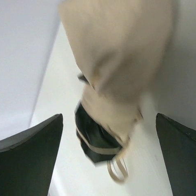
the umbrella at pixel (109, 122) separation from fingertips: 0.6 cm
